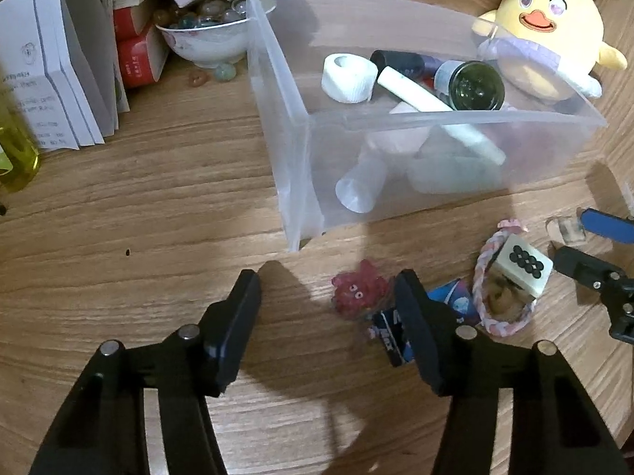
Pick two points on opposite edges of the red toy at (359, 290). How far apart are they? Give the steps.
Real span ≈ 2.2 cm
Edges: (348, 271), (371, 311)
Span in the image = √((371 - 348)² + (311 - 271)²) = 46 px
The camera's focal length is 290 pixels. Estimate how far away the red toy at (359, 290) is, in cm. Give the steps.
Distance from the camera = focal length × real span / span in the image = 290 × 2.2 / 46 = 13.9 cm
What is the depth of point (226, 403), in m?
0.093
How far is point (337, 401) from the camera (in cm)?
10.0
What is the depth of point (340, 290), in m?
0.127
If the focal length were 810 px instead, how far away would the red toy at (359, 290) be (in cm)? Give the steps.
Distance from the camera = focal length × real span / span in the image = 810 × 2.2 / 46 = 38.7 cm
